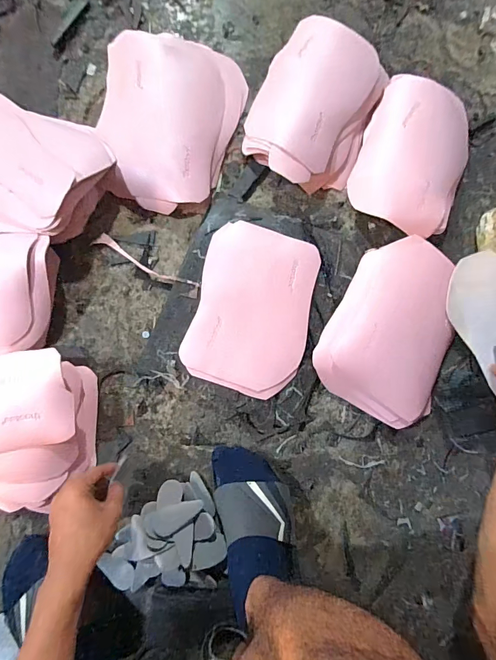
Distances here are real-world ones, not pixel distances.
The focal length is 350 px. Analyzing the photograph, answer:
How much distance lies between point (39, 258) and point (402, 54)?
74.3 cm

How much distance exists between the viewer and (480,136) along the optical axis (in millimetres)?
662

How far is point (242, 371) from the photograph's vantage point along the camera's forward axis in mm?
552

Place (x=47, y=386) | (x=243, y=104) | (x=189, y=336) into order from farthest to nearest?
(x=243, y=104)
(x=189, y=336)
(x=47, y=386)

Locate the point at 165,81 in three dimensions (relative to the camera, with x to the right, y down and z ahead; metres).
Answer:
(-0.133, -0.400, 0.567)

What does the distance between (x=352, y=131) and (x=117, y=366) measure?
553 mm

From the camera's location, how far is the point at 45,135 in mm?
537

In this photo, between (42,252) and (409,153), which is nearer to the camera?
(42,252)

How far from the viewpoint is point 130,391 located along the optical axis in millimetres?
547

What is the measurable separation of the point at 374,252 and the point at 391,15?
48.3cm

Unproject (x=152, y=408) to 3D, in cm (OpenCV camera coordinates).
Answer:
(-14.9, 12.4, 55.3)

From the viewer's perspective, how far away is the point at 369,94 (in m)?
0.606

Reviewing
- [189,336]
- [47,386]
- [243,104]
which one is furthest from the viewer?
[243,104]

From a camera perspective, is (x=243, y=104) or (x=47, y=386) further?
(x=243, y=104)

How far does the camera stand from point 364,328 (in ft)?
1.810

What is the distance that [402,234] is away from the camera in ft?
1.958

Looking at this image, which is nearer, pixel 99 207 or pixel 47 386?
pixel 47 386

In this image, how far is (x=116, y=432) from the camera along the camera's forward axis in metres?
0.542

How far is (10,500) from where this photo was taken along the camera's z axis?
505 mm

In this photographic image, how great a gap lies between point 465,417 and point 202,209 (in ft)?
1.837

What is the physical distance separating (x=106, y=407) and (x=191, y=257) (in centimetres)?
26.9

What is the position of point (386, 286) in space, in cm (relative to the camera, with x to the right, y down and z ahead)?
(22.2, -6.9, 56.6)

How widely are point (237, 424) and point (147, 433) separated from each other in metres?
0.140
